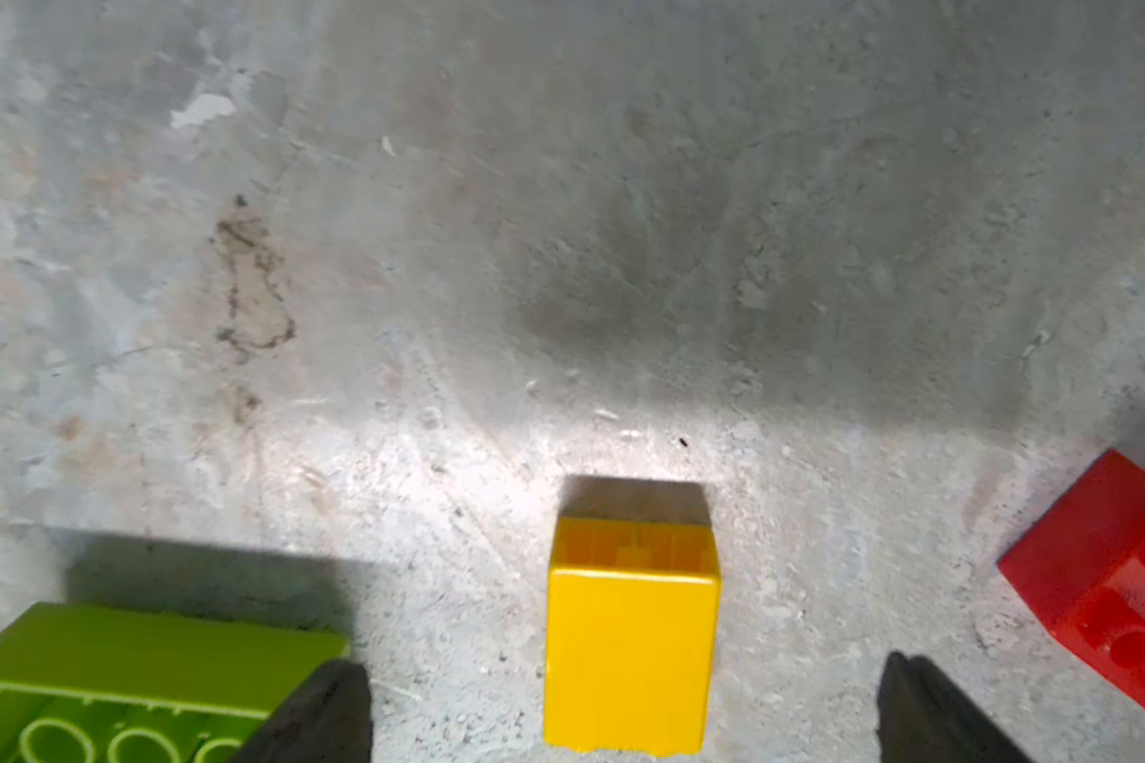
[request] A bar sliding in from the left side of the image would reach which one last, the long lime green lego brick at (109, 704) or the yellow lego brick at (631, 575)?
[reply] the yellow lego brick
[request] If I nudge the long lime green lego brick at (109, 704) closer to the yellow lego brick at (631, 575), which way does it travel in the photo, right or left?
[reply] right
